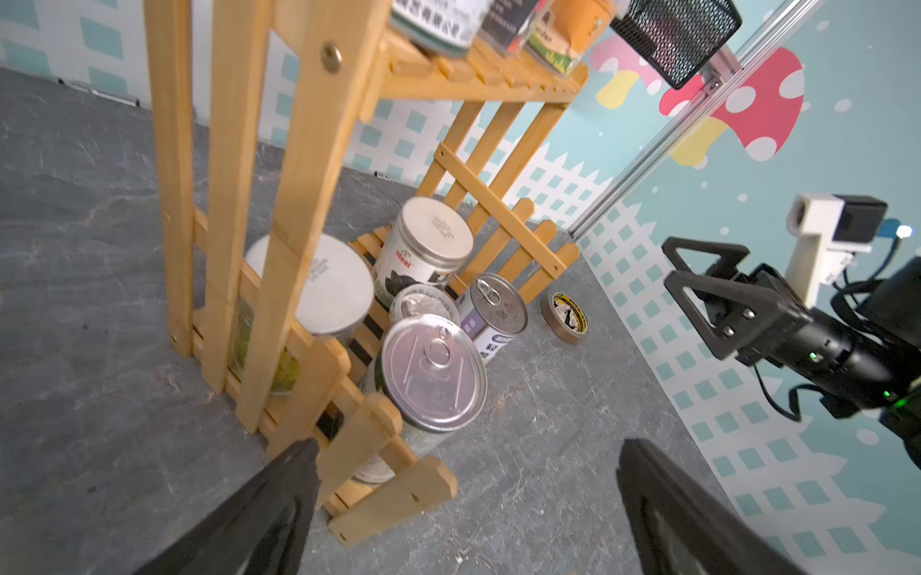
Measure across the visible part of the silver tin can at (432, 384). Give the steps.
Real size: about 7.2 cm
Edges: (388, 331), (466, 425)
Size in pixels = sqrt((466 - 388)^2 + (425 - 331)^2) = 122 px
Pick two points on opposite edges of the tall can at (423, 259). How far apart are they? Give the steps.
Real size: about 7.3 cm
Edges: (386, 241), (450, 273)
Size in pixels = sqrt((450 - 386)^2 + (273 - 241)^2) = 72 px
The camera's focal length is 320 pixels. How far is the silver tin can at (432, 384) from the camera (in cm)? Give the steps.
Distance from the camera = focal length * real size / size in pixels = 320 * 7.2 / 122 = 18.9 cm
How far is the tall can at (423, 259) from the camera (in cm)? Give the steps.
Distance from the camera = focal length * real size / size in pixels = 320 * 7.3 / 72 = 32.4 cm
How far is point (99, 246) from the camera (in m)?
0.270
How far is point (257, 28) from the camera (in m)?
0.099
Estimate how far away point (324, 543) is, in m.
0.237
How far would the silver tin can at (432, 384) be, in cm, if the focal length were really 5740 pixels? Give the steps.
Distance from the camera = focal length * real size / size in pixels = 5740 * 7.2 / 122 = 338.8 cm
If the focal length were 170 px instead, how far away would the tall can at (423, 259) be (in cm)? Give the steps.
Distance from the camera = focal length * real size / size in pixels = 170 * 7.3 / 72 = 17.2 cm
